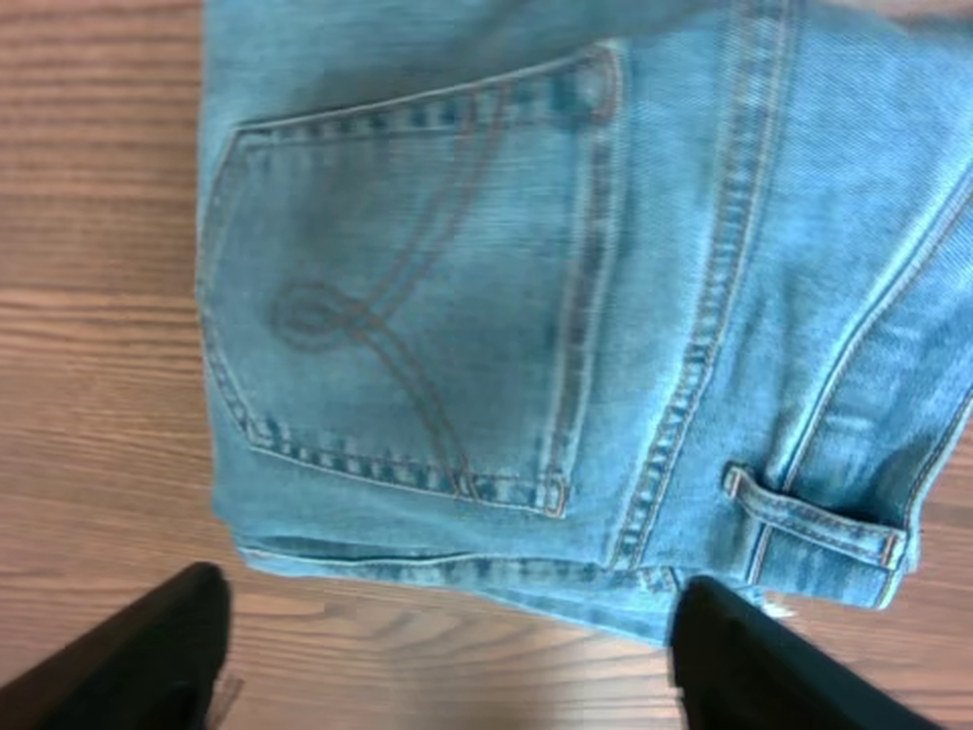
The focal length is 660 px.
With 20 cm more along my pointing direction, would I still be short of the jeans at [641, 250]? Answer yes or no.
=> no
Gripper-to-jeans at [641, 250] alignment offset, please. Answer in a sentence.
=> The offset is 5.9 cm right and 1.4 cm up.
